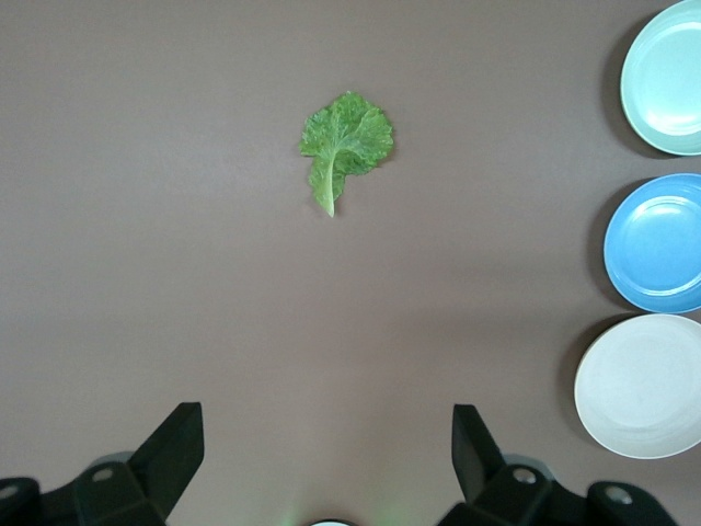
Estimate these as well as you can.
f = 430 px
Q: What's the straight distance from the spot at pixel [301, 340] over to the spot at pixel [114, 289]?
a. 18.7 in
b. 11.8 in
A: b
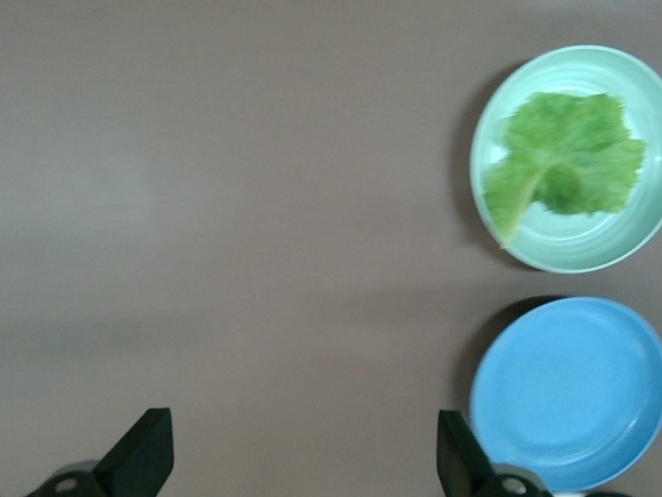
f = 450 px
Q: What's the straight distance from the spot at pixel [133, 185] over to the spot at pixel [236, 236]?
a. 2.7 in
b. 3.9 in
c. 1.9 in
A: b
